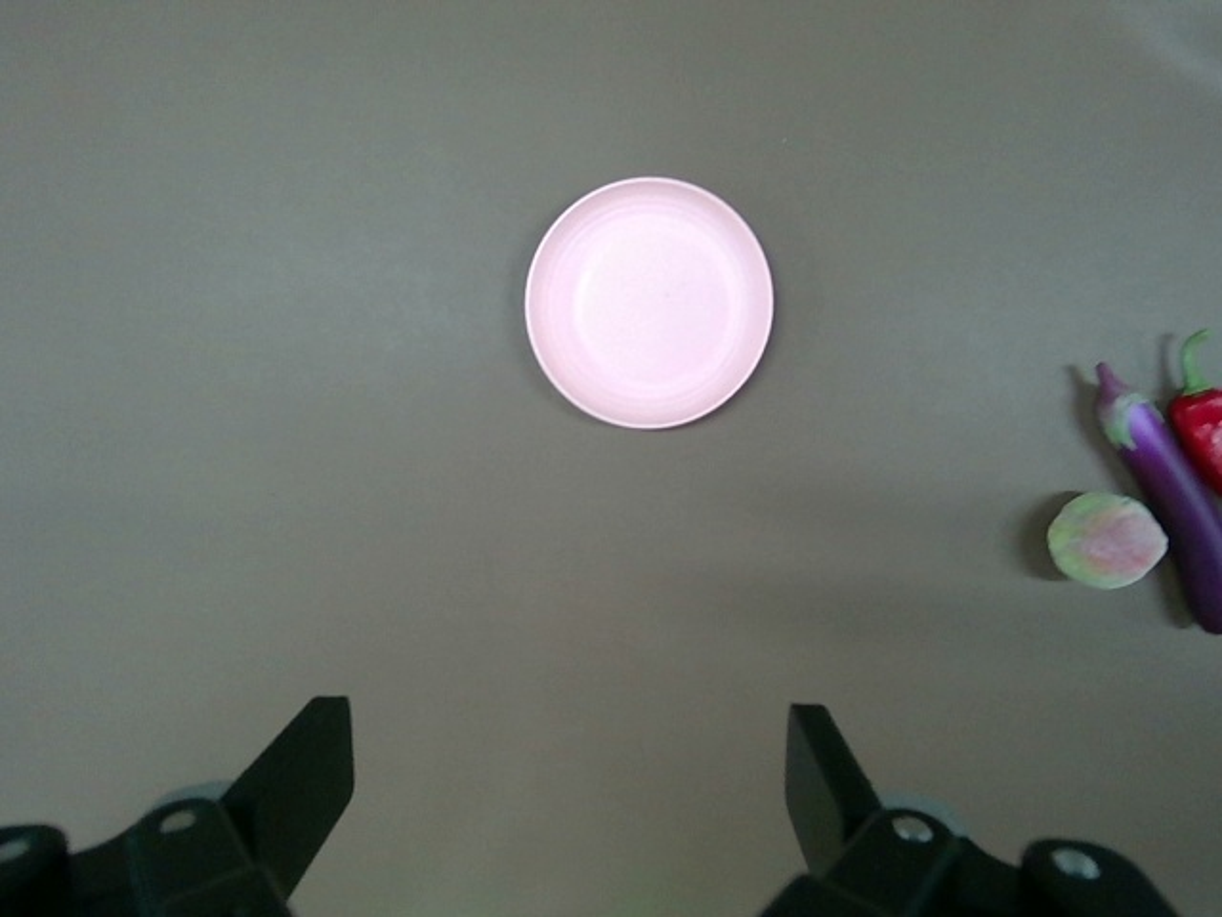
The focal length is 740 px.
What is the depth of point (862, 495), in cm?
62.8
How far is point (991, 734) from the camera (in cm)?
64.2
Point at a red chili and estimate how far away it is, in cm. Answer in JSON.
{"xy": [1194, 411], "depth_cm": 58.8}
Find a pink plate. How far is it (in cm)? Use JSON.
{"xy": [652, 281], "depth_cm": 60.9}
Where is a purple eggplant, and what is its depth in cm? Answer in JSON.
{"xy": [1180, 501], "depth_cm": 59.2}
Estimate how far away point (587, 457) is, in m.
0.63
